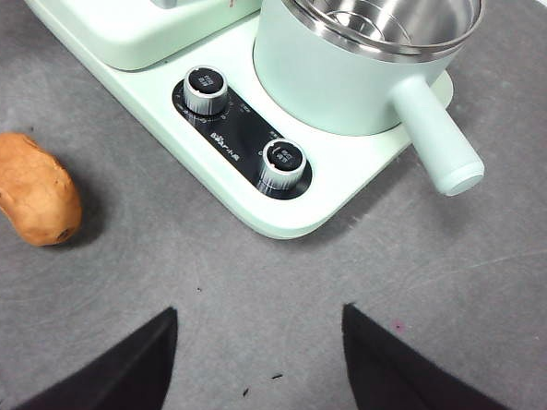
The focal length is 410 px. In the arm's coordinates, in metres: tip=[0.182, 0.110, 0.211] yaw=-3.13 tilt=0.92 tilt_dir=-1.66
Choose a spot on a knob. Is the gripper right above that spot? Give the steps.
Knob: pixel (206, 83)
Where the gripper would land: (218, 407)
Error right in the picture ≈ -0.029 m
Error up in the picture ≈ 0.212 m
Picture right, in the arm's axes = (cos(yaw), sin(yaw)) = (cos(-3.13), sin(-3.13)) = (-1.000, -0.012)
Picture up, in the arm's axes = (-sin(yaw), cos(yaw)) = (0.012, -1.000)
Move = error right · picture right + error up · picture up = -0.029 · (-1.000, -0.012) + 0.212 · (0.012, -1.000) = (0.032, -0.212) m
Goal = tip + move = (0.182, 0.110) + (0.032, -0.212) = (0.214, -0.102) m
Length of the move = √(0.032² + (-0.212)²) = 0.214 m
Lined up (within 0.02 m)? 0.214 ≥ 0.02, so no
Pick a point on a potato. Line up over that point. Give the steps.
Potato: pixel (23, 177)
Where the gripper would land: (218, 407)
Error right in the picture ≈ -0.146 m
Error up in the picture ≈ 0.134 m
Picture right, in the arm's axes = (cos(yaw), sin(yaw)) = (cos(-3.13), sin(-3.13)) = (-1.000, -0.012)
Picture up, in the arm's axes = (-sin(yaw), cos(yaw)) = (0.012, -1.000)
Move = error right · picture right + error up · picture up = -0.146 · (-1.000, -0.012) + 0.134 · (0.012, -1.000) = (0.148, -0.132) m
Goal = tip + move = (0.182, 0.110) + (0.148, -0.132) = (0.330, -0.022) m
Length of the move = √(0.148² + (-0.132)²) = 0.198 m
Already lined up (within 0.02 m)? 0.198 ≥ 0.02, so no
